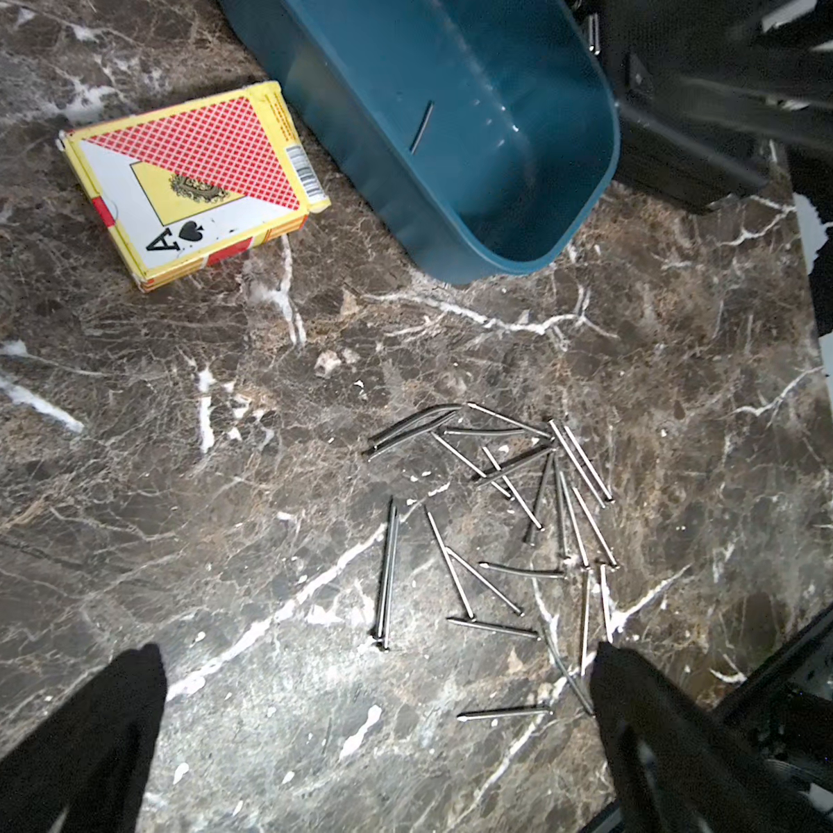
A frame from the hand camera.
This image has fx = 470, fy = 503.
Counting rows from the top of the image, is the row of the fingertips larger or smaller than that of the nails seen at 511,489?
larger
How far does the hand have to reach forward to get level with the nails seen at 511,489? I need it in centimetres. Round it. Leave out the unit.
20
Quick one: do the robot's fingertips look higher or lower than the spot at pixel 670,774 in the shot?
higher
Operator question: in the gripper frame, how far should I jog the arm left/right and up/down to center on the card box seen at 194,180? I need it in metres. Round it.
0.09 to the left and 0.08 up
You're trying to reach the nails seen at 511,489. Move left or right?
right
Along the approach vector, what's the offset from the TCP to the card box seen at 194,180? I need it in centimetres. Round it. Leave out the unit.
18
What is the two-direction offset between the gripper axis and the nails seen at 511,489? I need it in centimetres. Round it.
9 to the right and 10 down
